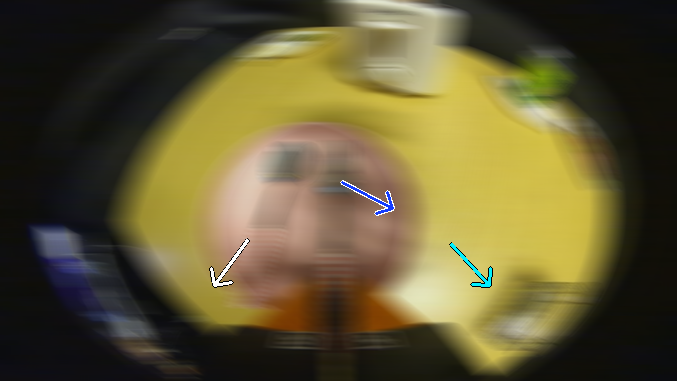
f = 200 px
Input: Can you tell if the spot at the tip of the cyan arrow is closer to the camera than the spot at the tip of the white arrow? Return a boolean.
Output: true
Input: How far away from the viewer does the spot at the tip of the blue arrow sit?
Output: 179 mm
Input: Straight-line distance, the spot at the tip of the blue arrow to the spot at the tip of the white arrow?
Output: 227 mm
